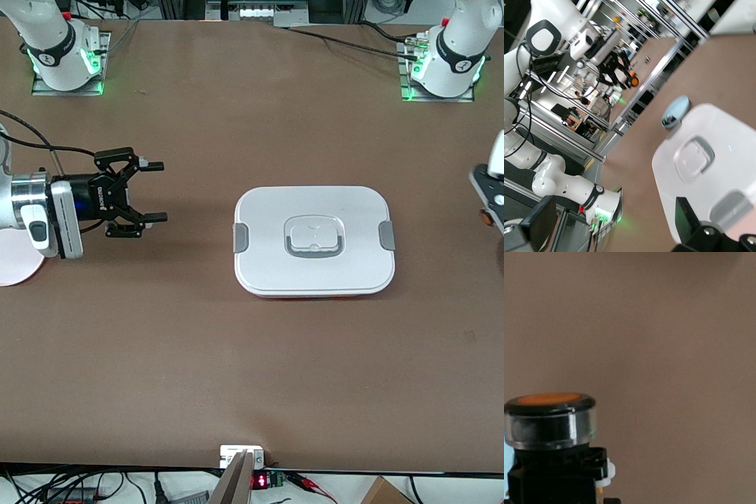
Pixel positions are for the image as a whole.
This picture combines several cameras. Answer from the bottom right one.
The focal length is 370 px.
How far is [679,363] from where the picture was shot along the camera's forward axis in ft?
1.594

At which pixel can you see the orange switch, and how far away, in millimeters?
[550,461], 133 millimeters

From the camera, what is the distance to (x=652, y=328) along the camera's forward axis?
462 mm

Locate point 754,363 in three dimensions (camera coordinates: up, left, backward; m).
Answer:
(0.019, -0.160, -0.505)

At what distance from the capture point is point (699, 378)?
1.637 ft

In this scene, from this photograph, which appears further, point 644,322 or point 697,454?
point 697,454

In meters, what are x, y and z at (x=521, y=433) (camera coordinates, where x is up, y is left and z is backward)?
(-0.020, 0.039, -0.130)

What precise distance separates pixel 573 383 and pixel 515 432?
0.340m

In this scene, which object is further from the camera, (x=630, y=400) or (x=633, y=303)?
(x=630, y=400)

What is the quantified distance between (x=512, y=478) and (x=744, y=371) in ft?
1.390

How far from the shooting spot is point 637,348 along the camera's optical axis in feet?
1.534

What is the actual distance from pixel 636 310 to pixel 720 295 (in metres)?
0.102

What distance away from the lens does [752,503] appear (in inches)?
23.48

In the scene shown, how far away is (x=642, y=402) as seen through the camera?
497 mm

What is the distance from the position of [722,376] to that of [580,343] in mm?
193

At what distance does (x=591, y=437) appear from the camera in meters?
0.141

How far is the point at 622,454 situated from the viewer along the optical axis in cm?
52.2

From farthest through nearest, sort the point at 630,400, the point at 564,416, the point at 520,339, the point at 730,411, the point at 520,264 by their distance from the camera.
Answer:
the point at 730,411, the point at 630,400, the point at 520,339, the point at 520,264, the point at 564,416
